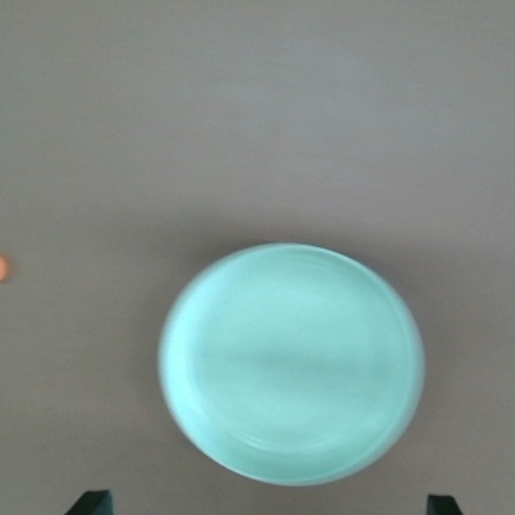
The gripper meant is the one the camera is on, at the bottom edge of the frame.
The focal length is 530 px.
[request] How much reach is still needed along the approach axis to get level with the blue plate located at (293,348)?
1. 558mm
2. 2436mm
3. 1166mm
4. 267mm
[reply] 4.
